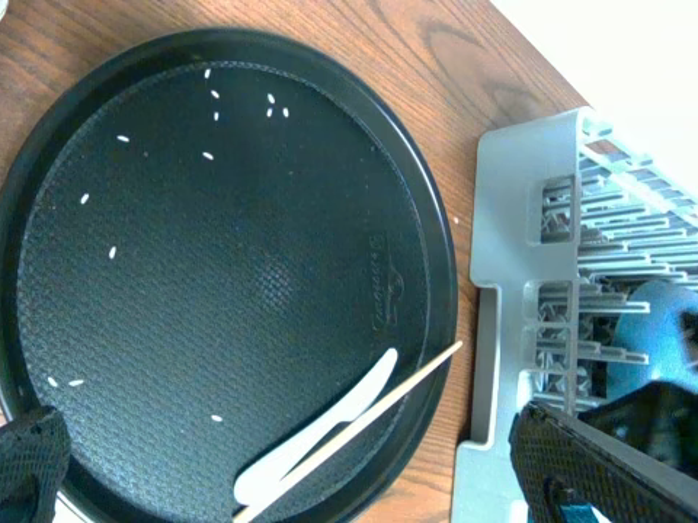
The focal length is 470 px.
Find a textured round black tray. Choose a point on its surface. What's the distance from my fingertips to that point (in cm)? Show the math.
Where the fingertips would meet: at (286, 430), depth ≈ 9.5 cm
Textured round black tray: at (218, 256), depth ≈ 32.0 cm
Forward = object depth - fingertip depth = 32.0 - 9.5 = 22.5 cm
Right of the fingertips ≈ -4.8 cm
Down from the fingertips ≈ -3.8 cm
Total distance = √(forward² + right² + down²) = √(22.5² + (-4.8)² + (-3.8)²) = 23.3 cm
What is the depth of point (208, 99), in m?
0.323
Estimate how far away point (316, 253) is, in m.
0.365
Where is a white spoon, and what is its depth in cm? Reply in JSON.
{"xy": [266, 471], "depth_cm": 32.4}
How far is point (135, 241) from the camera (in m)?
0.291
